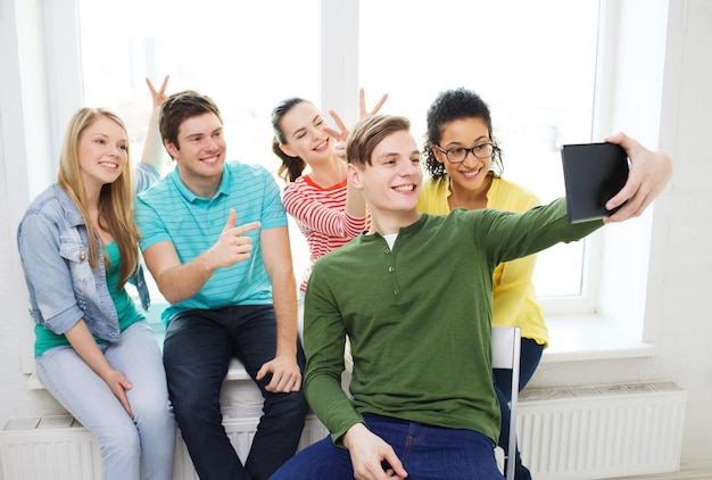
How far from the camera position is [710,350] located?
7.81 feet

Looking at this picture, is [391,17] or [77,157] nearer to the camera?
[77,157]

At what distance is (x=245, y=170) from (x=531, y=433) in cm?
129

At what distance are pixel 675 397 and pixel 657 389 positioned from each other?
6 centimetres

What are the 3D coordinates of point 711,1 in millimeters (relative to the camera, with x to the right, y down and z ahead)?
(1192, -799, 2188)

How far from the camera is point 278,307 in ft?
6.42

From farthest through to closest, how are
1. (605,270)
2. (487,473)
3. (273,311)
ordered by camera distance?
(605,270), (273,311), (487,473)

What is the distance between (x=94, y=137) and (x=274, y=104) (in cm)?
69

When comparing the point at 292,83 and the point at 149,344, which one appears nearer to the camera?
the point at 149,344

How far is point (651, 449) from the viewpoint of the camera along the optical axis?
2254 millimetres

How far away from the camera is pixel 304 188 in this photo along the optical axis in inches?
82.0

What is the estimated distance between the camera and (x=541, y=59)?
2.48 meters

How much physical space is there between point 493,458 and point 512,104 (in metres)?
1.49

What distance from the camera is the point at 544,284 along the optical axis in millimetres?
2629

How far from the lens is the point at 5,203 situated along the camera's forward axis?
2.00 meters

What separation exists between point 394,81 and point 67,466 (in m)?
1.66

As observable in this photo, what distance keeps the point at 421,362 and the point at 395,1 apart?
141 centimetres

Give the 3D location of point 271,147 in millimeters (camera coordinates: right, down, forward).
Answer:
(-304, -332, 2338)

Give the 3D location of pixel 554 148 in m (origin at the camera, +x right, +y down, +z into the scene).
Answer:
(0.78, -0.36, 2.55)

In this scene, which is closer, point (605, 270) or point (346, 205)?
point (346, 205)

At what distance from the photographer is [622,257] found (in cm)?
244

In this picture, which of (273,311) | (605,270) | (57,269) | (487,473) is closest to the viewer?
(487,473)

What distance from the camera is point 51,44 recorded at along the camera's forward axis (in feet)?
7.06
